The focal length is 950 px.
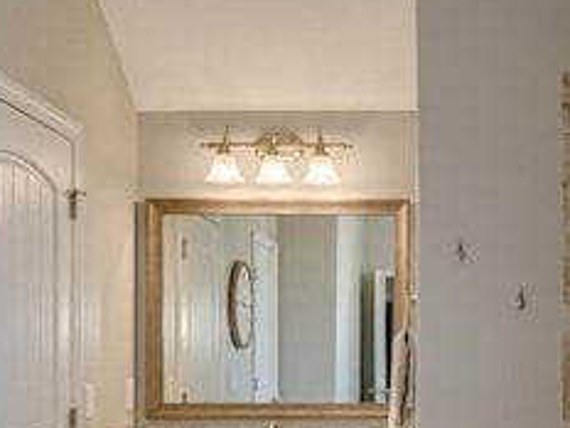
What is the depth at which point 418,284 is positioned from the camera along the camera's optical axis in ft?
11.2

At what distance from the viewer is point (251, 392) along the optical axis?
4.04 meters

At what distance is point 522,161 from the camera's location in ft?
11.1

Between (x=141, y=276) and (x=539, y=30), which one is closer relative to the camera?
(x=539, y=30)

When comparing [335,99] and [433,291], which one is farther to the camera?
[335,99]

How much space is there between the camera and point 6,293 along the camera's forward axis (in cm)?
308

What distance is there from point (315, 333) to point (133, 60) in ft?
4.32

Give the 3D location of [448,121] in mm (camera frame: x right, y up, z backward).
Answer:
(592, 337, -3458)

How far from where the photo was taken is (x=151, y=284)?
415 centimetres

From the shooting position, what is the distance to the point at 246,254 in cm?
413

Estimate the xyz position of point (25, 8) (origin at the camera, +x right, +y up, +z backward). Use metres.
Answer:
(-0.79, 0.63, -3.31)

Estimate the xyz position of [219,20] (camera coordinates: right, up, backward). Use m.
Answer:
(-0.23, 0.74, -3.93)

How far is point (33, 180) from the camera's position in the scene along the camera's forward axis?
3304mm

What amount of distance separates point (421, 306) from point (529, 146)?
699mm

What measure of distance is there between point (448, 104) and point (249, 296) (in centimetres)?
123

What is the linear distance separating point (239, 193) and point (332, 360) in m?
0.82

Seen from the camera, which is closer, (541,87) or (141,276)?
(541,87)

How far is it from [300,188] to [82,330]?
43.8 inches

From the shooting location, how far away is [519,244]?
3.35 m

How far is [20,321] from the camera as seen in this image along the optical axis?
124 inches

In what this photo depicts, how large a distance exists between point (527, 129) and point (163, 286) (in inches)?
66.2
